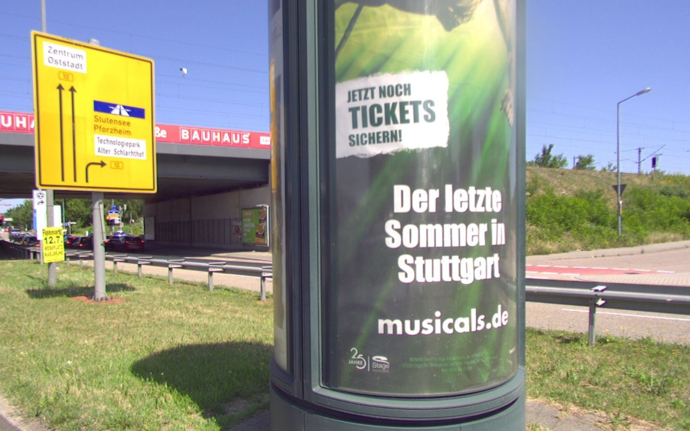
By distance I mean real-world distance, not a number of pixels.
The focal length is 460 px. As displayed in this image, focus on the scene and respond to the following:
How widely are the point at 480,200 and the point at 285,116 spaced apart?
108 cm

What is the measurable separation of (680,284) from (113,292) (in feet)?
36.0

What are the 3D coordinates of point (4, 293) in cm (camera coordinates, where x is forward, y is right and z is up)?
(1022, -798, -177)

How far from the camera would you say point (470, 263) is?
224 centimetres

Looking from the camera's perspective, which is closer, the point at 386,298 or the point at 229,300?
the point at 229,300

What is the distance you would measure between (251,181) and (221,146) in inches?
157

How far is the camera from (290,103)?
2.49 metres

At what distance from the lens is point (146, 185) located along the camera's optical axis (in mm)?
10354

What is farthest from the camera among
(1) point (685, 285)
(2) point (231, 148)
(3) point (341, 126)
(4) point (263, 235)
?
(4) point (263, 235)

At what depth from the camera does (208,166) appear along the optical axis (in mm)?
30495

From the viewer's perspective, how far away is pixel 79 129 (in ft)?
30.6

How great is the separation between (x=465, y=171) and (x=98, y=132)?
9.51 meters

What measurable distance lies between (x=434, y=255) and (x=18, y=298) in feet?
35.4

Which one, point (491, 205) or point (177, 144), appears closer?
point (491, 205)

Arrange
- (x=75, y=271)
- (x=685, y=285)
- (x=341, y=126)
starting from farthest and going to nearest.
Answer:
(x=75, y=271), (x=685, y=285), (x=341, y=126)

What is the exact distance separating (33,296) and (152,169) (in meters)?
3.91

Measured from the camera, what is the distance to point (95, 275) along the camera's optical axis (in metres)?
14.8

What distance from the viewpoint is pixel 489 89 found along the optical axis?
7.27 feet

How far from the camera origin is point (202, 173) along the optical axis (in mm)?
30236

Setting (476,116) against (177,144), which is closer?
(476,116)

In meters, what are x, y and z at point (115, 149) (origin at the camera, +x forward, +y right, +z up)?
(9.86, -5.04, 1.42)

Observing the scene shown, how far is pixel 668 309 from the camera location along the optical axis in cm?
555

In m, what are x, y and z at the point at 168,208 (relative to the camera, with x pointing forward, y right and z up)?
(47.02, -18.39, 0.72)
